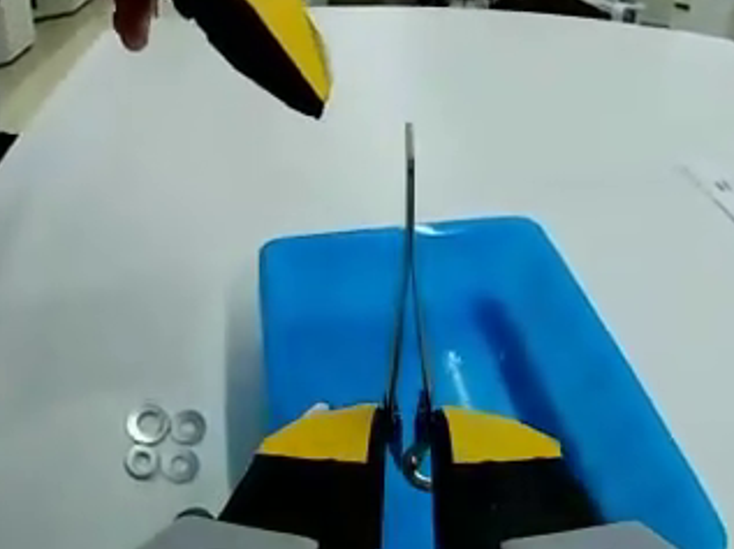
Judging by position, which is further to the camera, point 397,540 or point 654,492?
point 397,540

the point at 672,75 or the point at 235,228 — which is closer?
the point at 235,228

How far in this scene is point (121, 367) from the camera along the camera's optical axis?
0.21 metres

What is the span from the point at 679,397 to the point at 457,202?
17.8cm

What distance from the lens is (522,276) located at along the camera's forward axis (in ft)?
0.70

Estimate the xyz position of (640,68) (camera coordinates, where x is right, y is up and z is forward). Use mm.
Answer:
(357, 260, 524)

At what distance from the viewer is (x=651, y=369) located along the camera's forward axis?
0.695 feet

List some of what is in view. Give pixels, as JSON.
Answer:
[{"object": "tweezers", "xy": [410, 251]}]

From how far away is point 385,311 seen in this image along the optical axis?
0.23m

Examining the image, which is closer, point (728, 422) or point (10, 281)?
point (728, 422)

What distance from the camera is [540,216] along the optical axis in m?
0.30

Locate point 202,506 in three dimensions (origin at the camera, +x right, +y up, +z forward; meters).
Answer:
(-0.064, -0.091, 0.166)

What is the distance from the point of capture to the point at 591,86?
1.507 ft

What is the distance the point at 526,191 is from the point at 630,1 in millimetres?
2203

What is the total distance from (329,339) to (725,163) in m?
0.39

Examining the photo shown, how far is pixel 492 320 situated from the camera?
0.23 metres

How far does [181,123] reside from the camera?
36.5 centimetres

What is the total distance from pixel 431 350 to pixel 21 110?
2.57m
